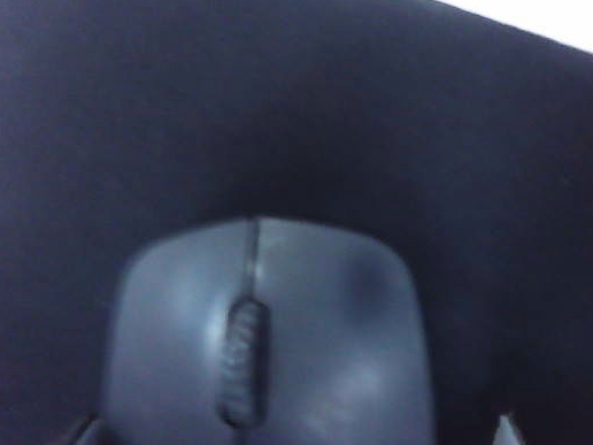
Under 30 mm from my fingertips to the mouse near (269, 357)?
Yes

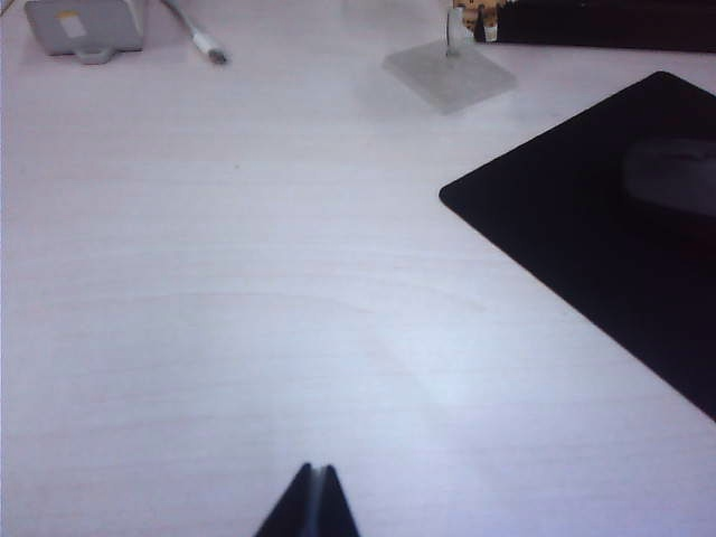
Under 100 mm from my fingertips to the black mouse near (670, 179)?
No

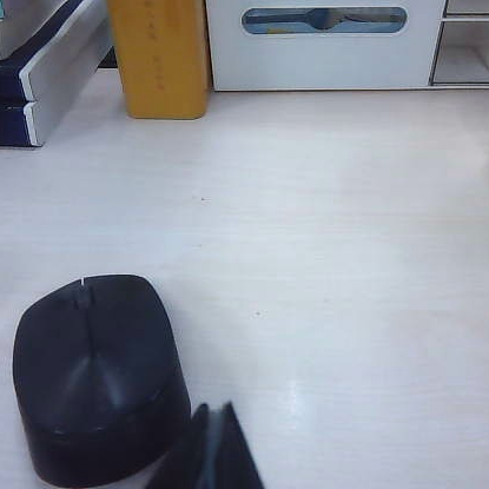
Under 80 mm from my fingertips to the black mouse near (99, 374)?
No

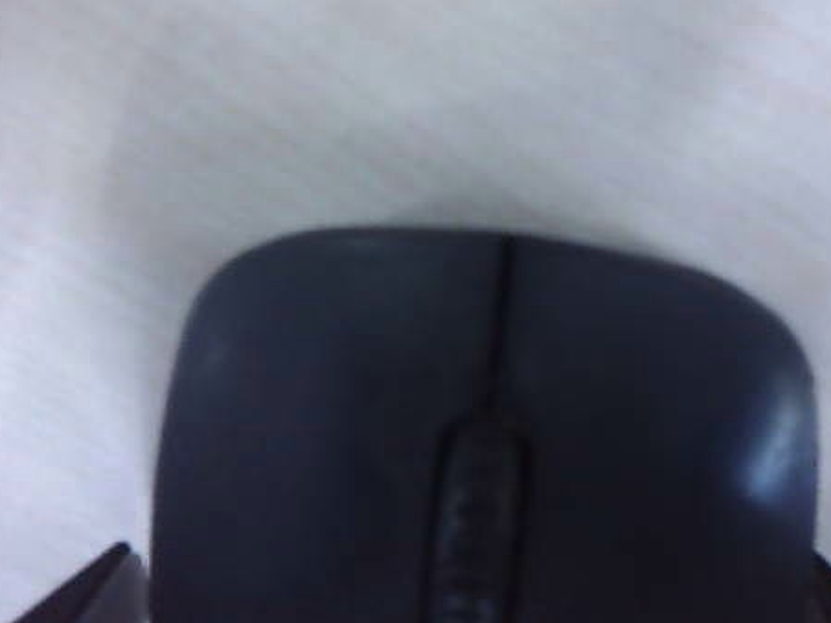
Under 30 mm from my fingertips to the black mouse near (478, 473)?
Yes

